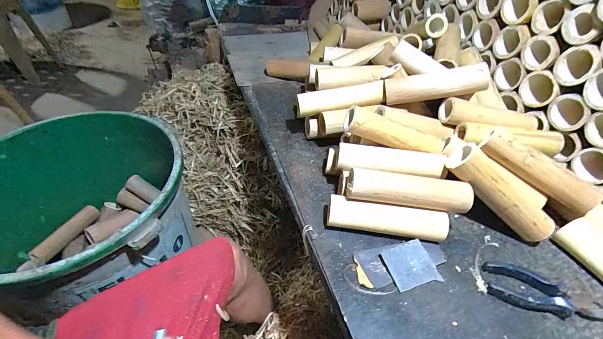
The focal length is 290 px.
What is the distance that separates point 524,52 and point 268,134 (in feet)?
1.79

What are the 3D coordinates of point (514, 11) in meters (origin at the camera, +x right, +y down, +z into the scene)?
(0.426, -0.316, 0.588)

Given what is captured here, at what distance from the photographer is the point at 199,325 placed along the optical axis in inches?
17.69

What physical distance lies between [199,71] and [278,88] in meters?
0.45

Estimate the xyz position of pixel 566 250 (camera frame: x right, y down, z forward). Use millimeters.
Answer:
(425, 130, 472)

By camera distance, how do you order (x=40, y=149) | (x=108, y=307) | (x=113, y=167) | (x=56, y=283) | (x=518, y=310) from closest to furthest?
(x=518, y=310)
(x=108, y=307)
(x=56, y=283)
(x=40, y=149)
(x=113, y=167)

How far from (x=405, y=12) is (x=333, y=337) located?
90.6cm

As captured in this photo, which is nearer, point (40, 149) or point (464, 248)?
point (464, 248)

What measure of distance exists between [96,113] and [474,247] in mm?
900

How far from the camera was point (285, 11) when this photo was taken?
124.2 cm

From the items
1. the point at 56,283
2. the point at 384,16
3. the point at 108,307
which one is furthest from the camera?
the point at 384,16

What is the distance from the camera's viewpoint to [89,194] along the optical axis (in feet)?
2.91

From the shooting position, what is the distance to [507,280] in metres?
0.43

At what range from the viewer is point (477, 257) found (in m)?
0.45

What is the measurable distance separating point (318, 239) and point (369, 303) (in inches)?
4.55

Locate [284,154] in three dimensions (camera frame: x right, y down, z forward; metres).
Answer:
(-0.035, -0.031, 0.604)

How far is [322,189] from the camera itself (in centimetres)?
53.8

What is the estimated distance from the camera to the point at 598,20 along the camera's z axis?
1.543 ft

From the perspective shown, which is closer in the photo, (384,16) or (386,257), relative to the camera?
(386,257)

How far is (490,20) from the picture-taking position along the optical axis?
0.64 meters

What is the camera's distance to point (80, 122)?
0.78 m

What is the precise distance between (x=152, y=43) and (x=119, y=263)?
1484 millimetres

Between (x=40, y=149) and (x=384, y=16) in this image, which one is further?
(x=384, y=16)
